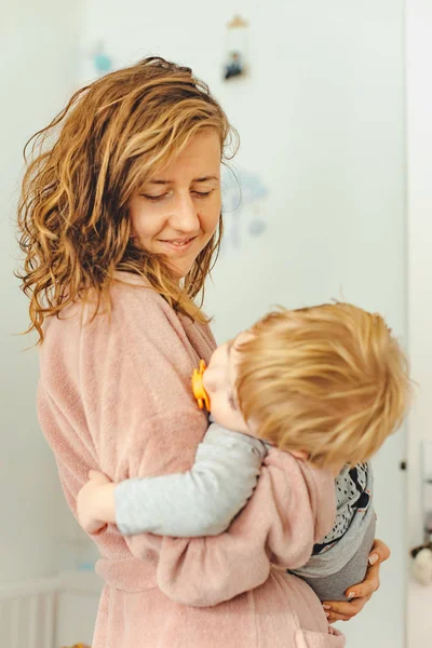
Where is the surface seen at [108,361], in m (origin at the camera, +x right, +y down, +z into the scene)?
(-0.14, 0.05, 1.06)

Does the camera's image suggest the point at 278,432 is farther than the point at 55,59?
No

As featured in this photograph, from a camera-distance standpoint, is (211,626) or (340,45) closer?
(211,626)

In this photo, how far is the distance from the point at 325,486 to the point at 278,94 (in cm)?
140

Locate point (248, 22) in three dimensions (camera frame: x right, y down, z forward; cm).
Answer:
(9, -83, 221)

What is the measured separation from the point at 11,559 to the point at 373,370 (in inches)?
58.9

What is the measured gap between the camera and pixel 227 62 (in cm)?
224

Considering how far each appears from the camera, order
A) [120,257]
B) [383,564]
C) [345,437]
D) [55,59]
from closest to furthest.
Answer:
[345,437] < [120,257] < [383,564] < [55,59]

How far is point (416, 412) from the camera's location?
179 centimetres

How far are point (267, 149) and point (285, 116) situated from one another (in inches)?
3.9

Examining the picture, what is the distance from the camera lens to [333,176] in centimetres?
206

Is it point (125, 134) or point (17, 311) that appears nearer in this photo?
point (125, 134)

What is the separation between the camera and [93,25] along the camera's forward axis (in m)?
2.50

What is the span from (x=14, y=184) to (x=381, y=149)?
957 millimetres

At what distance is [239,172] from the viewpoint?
2.21 meters

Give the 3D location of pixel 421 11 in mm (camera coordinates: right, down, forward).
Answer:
(466, -708, 1828)

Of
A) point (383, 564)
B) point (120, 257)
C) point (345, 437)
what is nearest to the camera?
point (345, 437)

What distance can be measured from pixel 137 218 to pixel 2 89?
1.19 metres

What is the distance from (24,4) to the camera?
2234mm

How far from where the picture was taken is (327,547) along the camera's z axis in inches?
44.8

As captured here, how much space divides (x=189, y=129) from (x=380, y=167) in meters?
0.97

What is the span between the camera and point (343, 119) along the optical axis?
6.75ft

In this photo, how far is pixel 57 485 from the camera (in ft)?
7.72
